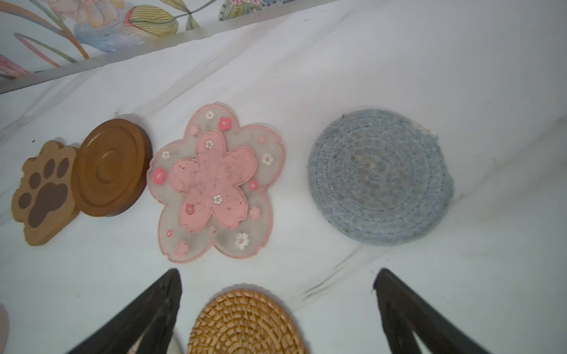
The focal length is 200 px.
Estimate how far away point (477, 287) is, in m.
0.136
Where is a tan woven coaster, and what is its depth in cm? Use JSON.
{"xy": [243, 323], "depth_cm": 16.4}
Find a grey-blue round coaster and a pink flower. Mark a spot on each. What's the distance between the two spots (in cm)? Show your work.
Grey-blue round coaster: at (381, 181), depth ≈ 15.9 cm
Pink flower: at (158, 175), depth ≈ 22.0 cm
Offset across the image ≈ 21.4 cm
Depth offset = 22.0 - 15.9 = 6.1 cm
Total distance = √(offset across the image² + depth offset²) = √(21.4² + 6.1²) = 22.3 cm
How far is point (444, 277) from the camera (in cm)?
14.1
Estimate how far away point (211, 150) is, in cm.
21.0
